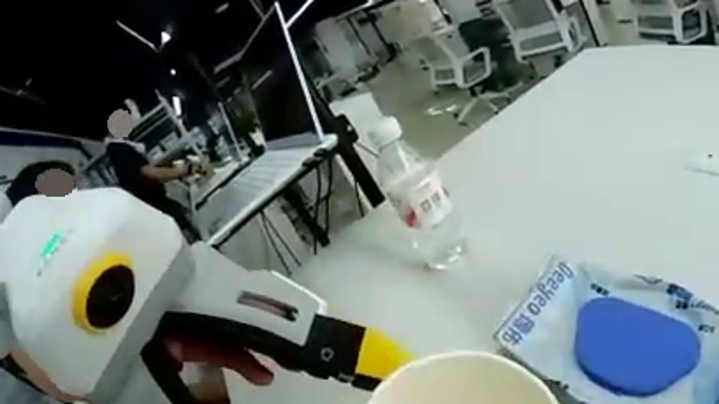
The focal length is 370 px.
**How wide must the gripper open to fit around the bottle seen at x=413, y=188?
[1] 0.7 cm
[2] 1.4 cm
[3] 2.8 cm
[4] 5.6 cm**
[4] 5.6 cm

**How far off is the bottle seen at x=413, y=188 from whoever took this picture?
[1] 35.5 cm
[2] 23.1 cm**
[1] 35.5 cm

